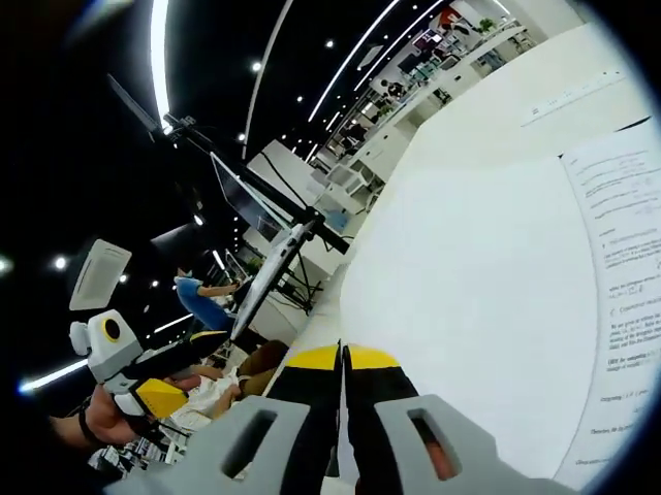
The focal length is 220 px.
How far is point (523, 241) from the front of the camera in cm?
13.2

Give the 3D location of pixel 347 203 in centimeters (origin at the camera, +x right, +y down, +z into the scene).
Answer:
(14.3, -78.6, 345.3)

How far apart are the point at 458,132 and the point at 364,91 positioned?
5.73 metres

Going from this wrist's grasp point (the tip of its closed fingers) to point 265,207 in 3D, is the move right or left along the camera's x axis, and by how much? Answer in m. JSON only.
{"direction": "left", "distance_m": 0.142}

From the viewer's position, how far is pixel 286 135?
480.0 centimetres

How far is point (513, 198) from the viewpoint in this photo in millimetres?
164

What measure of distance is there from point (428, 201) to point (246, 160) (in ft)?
16.55

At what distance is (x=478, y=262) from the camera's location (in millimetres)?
169

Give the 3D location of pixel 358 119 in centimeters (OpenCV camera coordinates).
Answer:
(50.4, -332.3, 469.5)

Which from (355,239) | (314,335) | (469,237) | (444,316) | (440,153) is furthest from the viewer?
(355,239)

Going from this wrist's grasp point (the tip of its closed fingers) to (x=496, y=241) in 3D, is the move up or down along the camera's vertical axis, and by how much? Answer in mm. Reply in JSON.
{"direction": "up", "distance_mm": 71}

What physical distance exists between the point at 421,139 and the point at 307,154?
4947mm

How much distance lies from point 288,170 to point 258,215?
4326mm

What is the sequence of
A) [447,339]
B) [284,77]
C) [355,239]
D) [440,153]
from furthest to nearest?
1. [284,77]
2. [355,239]
3. [440,153]
4. [447,339]

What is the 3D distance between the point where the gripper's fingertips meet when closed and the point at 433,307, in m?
0.11

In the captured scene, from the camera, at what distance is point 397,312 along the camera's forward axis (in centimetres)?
23.0

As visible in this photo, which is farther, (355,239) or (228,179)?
(355,239)

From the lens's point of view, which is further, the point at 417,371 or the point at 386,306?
the point at 386,306

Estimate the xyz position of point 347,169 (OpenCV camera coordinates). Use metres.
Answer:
(0.128, -1.192, 2.981)

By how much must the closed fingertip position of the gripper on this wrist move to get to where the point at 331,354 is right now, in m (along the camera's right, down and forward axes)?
(-0.008, -0.015, -0.032)

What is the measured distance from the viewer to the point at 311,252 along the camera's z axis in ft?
6.41

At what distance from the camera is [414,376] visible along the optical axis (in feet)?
0.49

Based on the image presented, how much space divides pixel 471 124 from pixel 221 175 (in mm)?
591

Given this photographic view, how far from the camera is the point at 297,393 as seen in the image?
0.06 meters

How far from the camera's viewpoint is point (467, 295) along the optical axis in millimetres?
160

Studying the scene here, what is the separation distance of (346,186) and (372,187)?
1.292ft
